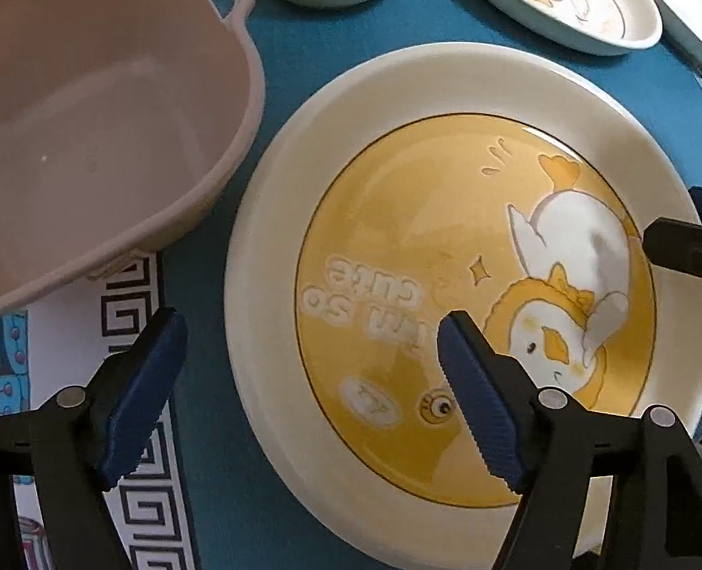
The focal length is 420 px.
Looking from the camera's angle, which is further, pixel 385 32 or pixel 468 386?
pixel 385 32

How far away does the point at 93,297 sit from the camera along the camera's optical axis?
150mm

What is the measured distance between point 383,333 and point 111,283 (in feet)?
0.368

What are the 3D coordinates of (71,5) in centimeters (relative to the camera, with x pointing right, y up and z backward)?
(-13.1, 12.6, -12.8)

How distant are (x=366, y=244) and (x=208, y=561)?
0.479 ft

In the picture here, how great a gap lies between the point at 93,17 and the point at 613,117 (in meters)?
0.259

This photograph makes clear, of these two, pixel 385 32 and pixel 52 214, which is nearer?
pixel 52 214

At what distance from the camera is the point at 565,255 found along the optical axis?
0.171 m

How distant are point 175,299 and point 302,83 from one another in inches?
4.71

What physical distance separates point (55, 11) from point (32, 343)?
15.6 cm

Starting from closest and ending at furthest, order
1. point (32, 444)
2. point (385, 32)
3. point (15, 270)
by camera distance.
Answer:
1. point (32, 444)
2. point (15, 270)
3. point (385, 32)

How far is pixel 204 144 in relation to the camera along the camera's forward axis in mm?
162

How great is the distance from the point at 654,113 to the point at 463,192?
0.207 metres

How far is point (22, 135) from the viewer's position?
0.153 m

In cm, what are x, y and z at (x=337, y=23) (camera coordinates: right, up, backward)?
(-0.5, 14.5, -20.0)

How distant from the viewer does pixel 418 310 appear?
0.160 m

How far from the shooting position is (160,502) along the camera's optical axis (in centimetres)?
13.7

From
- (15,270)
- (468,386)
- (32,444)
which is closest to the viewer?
(32,444)

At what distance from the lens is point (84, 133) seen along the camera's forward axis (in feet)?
0.523

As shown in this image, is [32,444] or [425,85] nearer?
[32,444]

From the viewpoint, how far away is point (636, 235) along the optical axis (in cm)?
17.0

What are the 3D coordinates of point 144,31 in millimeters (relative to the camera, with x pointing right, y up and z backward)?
(-99, 119, -154)

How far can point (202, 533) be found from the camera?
0.447 ft
